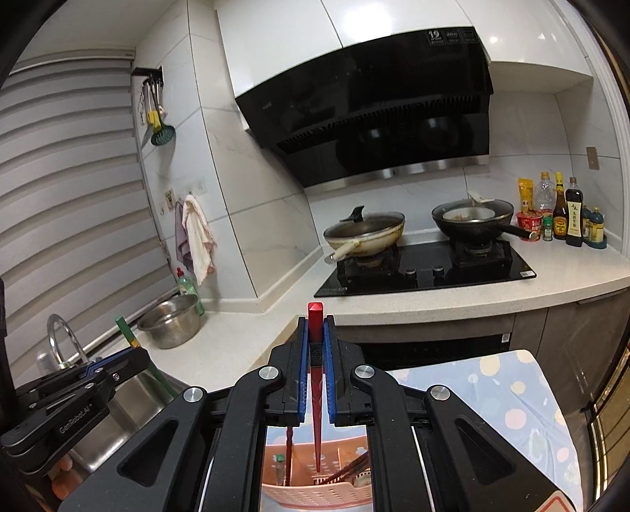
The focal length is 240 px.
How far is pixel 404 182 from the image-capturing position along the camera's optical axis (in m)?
1.02

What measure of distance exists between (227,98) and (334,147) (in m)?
0.49

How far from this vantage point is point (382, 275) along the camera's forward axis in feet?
2.77

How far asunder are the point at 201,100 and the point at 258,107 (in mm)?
219

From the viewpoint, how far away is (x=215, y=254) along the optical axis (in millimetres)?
826

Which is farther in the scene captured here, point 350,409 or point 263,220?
point 263,220

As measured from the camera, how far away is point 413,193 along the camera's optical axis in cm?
102.7

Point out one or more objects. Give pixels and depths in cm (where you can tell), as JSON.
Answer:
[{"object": "green chopstick", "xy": [126, 329]}, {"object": "red chopstick", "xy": [315, 318], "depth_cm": 11.0}]

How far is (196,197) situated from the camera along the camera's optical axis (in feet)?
2.51

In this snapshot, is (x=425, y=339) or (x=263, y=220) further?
(x=263, y=220)

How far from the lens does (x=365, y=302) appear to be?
0.73 metres

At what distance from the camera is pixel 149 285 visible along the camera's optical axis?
87.2cm

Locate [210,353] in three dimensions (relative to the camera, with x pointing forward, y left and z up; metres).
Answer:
(0.651, 0.318, -0.267)

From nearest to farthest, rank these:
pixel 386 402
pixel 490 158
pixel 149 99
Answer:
pixel 386 402, pixel 149 99, pixel 490 158

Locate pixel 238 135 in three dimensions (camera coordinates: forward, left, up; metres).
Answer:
(0.795, 0.294, 0.487)

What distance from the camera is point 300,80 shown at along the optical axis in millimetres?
639

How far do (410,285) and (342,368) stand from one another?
2.300 ft

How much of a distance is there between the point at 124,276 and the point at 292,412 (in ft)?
3.44
